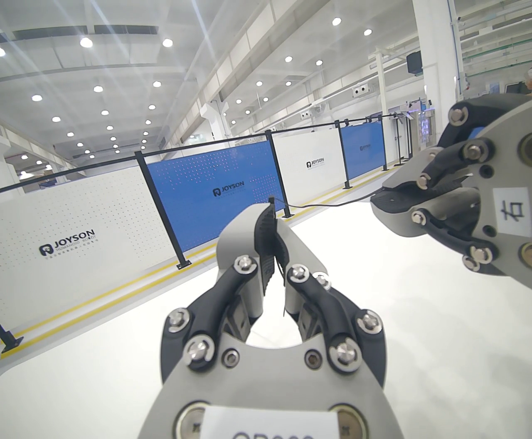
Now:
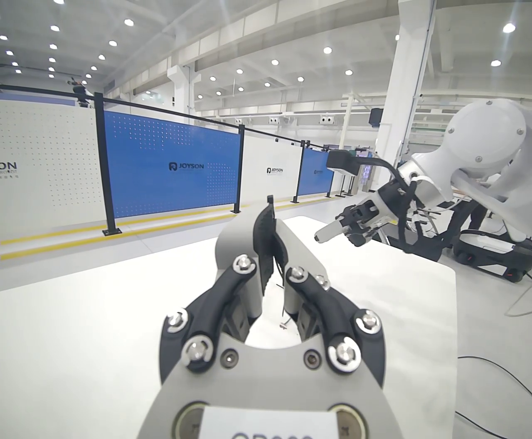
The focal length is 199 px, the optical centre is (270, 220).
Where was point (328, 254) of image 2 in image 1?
[378, 244]
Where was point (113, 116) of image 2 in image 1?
[155, 166]
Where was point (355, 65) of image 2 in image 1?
[373, 22]
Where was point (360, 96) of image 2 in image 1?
[389, 49]
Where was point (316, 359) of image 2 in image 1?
on the gripper
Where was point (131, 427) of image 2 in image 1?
out of view
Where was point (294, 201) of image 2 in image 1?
[347, 187]
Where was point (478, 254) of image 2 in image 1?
out of view
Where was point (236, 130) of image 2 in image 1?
[265, 138]
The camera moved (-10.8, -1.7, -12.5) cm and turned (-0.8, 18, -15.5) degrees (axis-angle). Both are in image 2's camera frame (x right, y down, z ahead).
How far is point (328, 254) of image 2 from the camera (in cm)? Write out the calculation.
Match in image 1: (378, 244)
Lens distortion: small
Corrected for the turn = (378, 244) rotated by (0.8, -18, 15.5) degrees = (299, 256)
Disparity in x = 299 − 328 = -29 px
Pixels from centre = 299 − 270 = 29 px
Depth = (focal length × move right − pixels from centre × move ahead) / disparity = (199 × (-10.8) − 29 × (-12.5)) / (-29) = (-2149.2 − (-362.5)) / (-29) = -1786.7 / (-29) = 61.6 cm
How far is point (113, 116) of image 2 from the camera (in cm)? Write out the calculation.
Match in image 1: (155, 166)
Lens distortion: too large to triangulate
Depth by eye ≈ 154.9 cm
